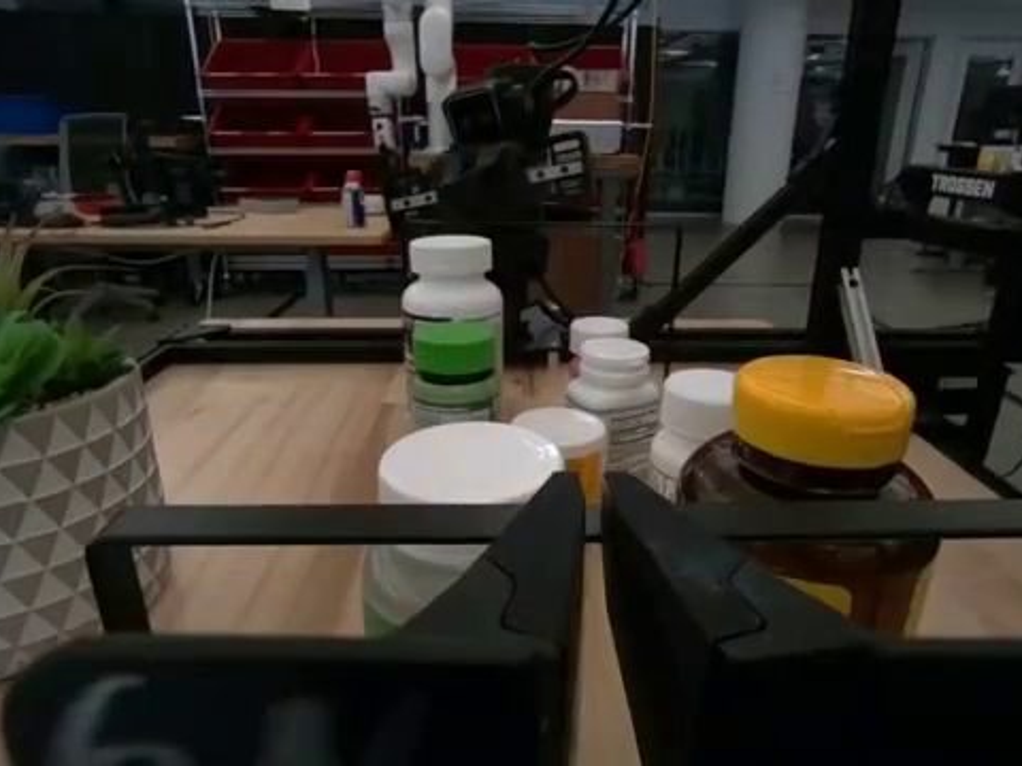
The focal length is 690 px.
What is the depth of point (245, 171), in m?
3.585
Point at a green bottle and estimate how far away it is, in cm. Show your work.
Position in the image: (456, 386)
Edges: (412, 377), (495, 371)
Span in the image = √((495 - 412)² + (377 - 371)²) = 83 px
True span ≈ 4.4 cm
Distance from the camera = focal length · true span / span in the image = 690 · 4.4 / 83 = 36.6 cm
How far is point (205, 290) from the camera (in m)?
3.605
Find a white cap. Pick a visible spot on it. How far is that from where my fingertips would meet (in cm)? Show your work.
Where the fingertips would meet: at (602, 510), depth ≈ 11.0 cm
White cap: at (456, 254), depth ≈ 42.1 cm
Ahead = object depth - fingertip depth = 42.1 - 11.0 = 31.1 cm
Right of the fingertips ≈ -6.0 cm
Down from the fingertips ≈ -10.2 cm
Straight-line distance = √(ahead² + right² + down²) = √(31.1² + (-6.0)² + (-10.2)²) = 33.3 cm
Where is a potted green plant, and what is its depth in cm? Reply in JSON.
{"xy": [3, 424], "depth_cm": 28.7}
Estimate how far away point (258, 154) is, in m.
3.539
